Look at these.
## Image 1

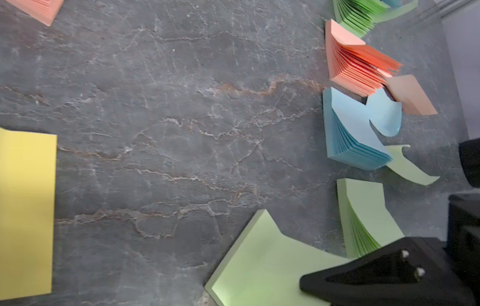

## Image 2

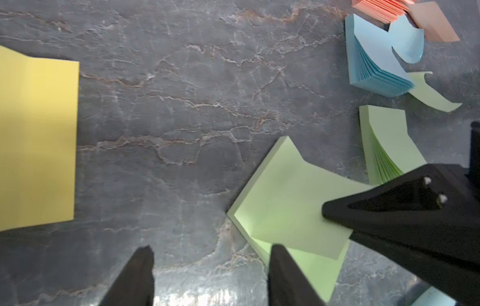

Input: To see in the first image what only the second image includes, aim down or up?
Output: Down
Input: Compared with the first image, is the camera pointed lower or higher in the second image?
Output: Lower
